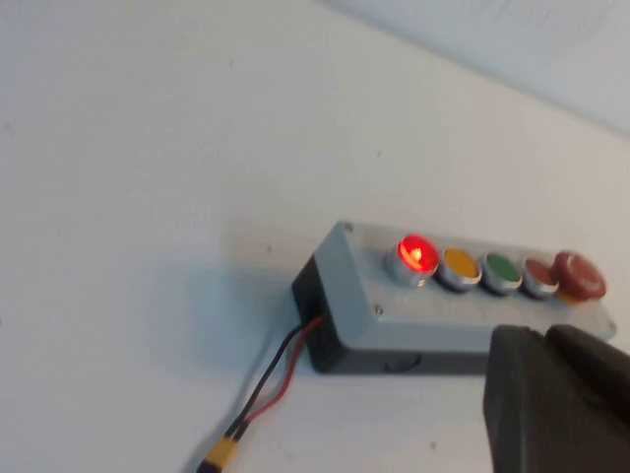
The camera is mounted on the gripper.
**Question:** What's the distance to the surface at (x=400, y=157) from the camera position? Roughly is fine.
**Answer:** 567 millimeters

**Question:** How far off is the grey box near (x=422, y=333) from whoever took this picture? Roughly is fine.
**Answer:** 329 millimeters

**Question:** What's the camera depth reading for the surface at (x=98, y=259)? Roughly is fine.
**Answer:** 341 millimeters

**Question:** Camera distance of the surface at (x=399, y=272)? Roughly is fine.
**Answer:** 328 millimeters

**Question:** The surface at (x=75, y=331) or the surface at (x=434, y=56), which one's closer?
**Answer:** The surface at (x=75, y=331)

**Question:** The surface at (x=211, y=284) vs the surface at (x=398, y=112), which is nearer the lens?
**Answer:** The surface at (x=211, y=284)

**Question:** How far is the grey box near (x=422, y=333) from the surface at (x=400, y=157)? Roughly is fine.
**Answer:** 273 millimeters

